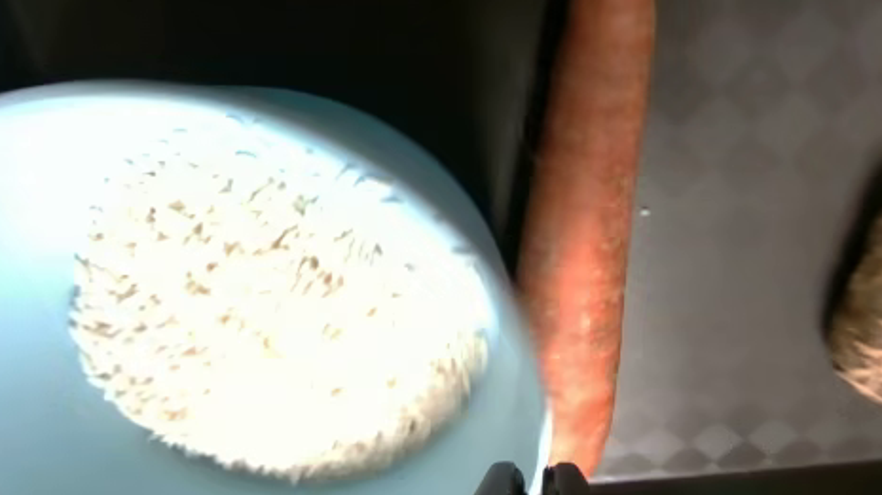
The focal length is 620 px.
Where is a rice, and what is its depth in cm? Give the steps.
Pixel: (277, 344)
Endpoints: (78, 260), (469, 385)
Size in pixels = √((469 − 78)² + (385 − 260)²) = 410 px
Real size ≈ 8.9 cm
Depth = focal length × real size / size in pixels = 620 × 8.9 / 410 = 13.5 cm
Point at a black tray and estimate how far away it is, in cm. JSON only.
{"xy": [814, 95], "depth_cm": 13.6}
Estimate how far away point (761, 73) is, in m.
0.13
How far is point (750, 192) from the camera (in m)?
0.15
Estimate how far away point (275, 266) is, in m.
0.14
